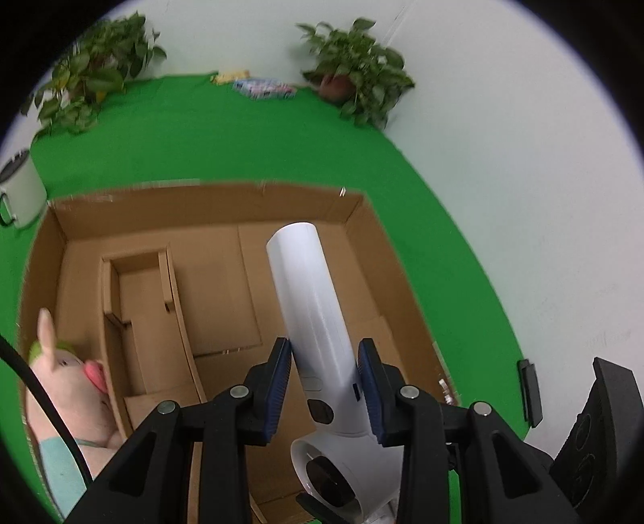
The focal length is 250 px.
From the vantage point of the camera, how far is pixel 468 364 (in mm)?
373

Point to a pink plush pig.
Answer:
[65,387]

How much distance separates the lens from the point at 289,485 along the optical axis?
0.186 meters

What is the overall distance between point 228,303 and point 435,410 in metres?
0.246

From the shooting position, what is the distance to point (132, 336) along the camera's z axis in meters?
0.179

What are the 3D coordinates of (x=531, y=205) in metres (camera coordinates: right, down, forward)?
(0.499, -0.173, 0.420)

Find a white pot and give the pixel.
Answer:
[20, 190]

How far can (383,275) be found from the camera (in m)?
0.320

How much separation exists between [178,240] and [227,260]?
0.072m

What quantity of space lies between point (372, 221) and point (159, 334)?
0.293 meters

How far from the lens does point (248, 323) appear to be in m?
0.263

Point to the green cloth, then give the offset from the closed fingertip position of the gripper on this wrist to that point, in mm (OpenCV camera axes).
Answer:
[242,141], offset (-171, -317, 309)

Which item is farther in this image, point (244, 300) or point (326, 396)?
point (244, 300)

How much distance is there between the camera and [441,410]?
7.0 cm

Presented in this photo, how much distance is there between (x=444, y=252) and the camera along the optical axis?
0.515 meters

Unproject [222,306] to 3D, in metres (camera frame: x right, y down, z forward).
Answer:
(-0.114, 0.032, 0.259)

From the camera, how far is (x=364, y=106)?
678 millimetres

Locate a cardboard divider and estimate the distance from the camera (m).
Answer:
(141,315), 0.186 m

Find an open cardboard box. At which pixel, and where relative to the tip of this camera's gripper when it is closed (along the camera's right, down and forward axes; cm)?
(226, 282), offset (-11.5, -2.8, 14.4)

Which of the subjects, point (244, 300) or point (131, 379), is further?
point (244, 300)

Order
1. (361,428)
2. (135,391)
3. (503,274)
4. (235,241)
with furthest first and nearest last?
(503,274) > (235,241) > (135,391) > (361,428)

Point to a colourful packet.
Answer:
(264,87)

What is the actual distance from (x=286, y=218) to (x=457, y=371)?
14.60 inches
